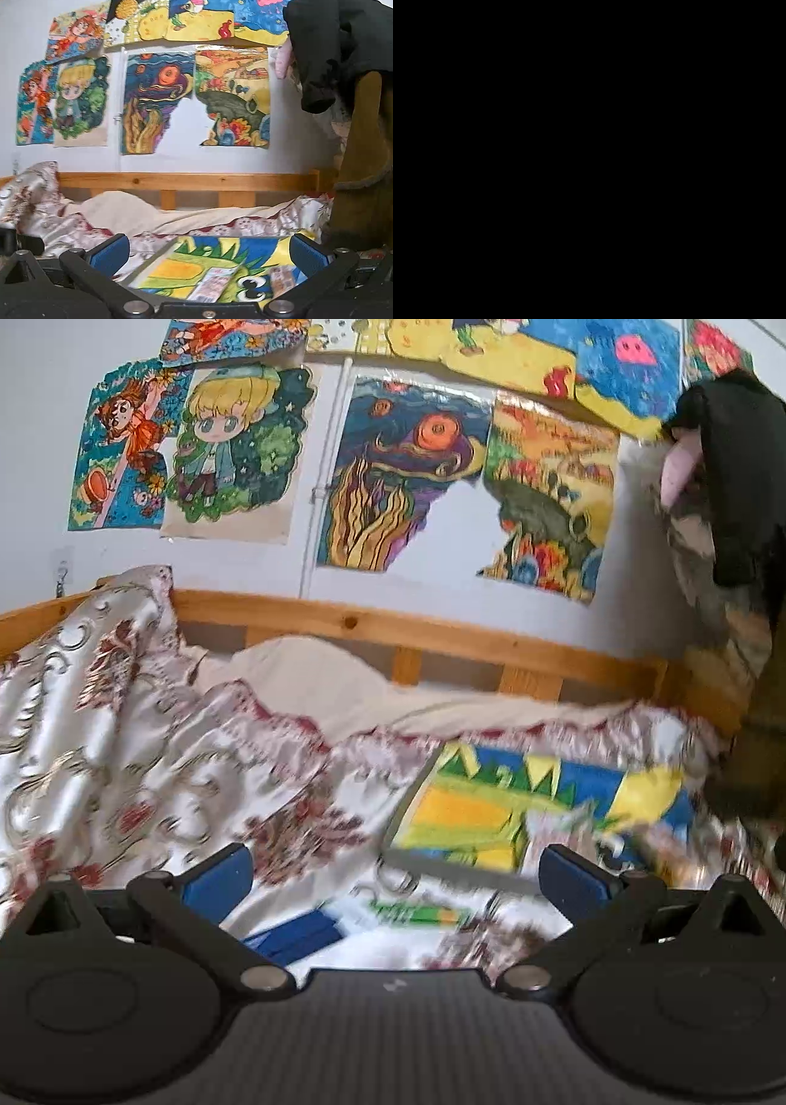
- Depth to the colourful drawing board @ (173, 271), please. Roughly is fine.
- 52 centimetres.
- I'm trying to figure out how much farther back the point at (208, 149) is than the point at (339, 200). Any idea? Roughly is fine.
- 46 centimetres.
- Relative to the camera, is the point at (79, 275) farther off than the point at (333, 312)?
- Yep.
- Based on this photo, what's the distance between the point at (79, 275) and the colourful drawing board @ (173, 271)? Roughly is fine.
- 50 centimetres.
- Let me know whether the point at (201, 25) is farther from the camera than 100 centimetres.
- Nope.
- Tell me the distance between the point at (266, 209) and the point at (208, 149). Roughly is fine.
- 28 centimetres.
